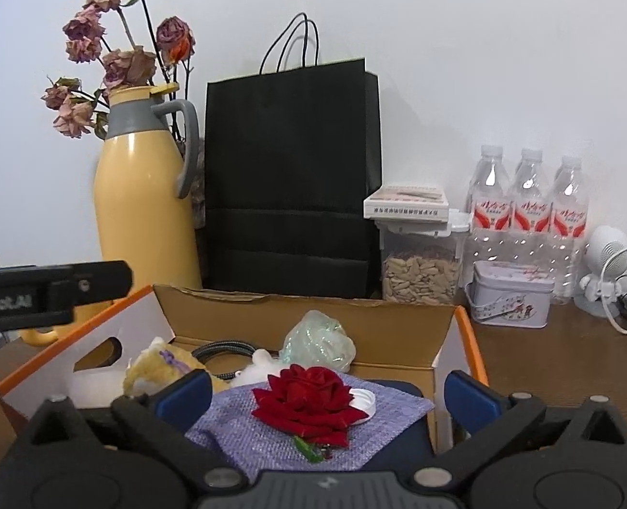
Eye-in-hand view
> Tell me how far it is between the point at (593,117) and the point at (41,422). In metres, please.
About 0.65 metres
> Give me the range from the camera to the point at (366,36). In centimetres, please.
About 49 centimetres
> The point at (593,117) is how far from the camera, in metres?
About 0.40 metres
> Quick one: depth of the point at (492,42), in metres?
About 0.42 metres
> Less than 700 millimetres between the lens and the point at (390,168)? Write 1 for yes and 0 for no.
1
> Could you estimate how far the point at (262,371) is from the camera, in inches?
About 9 inches
